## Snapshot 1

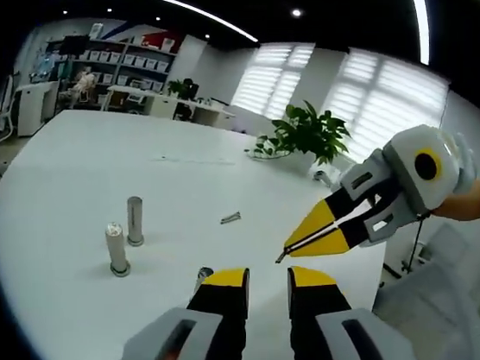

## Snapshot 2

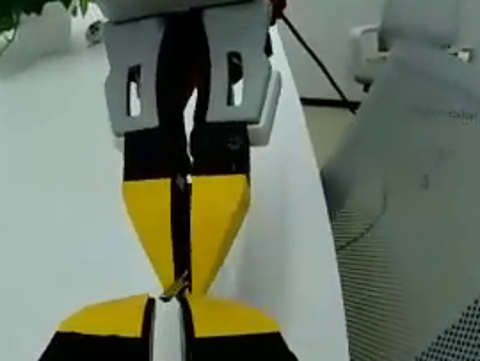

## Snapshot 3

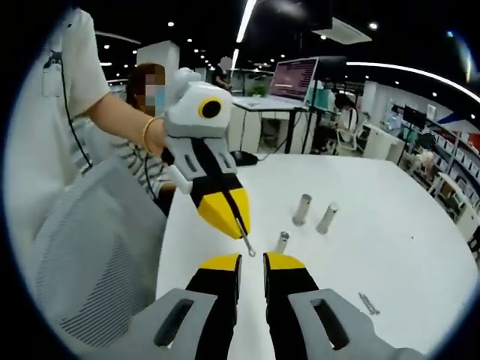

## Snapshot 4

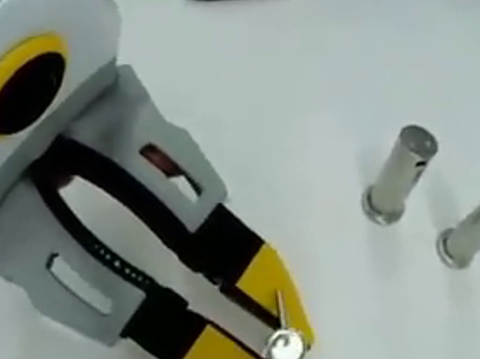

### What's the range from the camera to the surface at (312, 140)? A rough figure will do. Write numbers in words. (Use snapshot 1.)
Eight hundred twenty-four millimetres.

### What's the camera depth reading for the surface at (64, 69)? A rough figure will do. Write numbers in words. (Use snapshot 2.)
Six hundred sixty-six millimetres.

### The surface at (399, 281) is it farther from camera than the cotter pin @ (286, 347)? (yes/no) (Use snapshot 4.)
Yes.

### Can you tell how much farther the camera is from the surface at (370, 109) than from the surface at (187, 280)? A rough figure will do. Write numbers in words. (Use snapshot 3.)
Three thousand six hundred ninety-five millimetres.

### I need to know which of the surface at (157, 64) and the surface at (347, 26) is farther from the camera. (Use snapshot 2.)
The surface at (347, 26).

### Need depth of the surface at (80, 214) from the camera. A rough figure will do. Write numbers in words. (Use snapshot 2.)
Three hundred ten millimetres.

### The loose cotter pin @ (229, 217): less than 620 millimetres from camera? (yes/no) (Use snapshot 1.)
Yes.

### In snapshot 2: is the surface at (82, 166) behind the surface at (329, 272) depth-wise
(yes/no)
Yes.

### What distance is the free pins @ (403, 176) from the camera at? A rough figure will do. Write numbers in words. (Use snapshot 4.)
One hundred sixty-seven millimetres.

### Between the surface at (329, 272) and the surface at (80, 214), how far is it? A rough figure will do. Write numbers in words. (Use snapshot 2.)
Two hundred fourteen millimetres.

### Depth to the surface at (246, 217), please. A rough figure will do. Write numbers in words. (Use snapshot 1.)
Three hundred seventy-one millimetres.

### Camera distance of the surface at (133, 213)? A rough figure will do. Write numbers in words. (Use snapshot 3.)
Two hundred thirteen millimetres.

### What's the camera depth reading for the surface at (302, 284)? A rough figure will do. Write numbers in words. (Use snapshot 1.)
Seventy-eight millimetres.

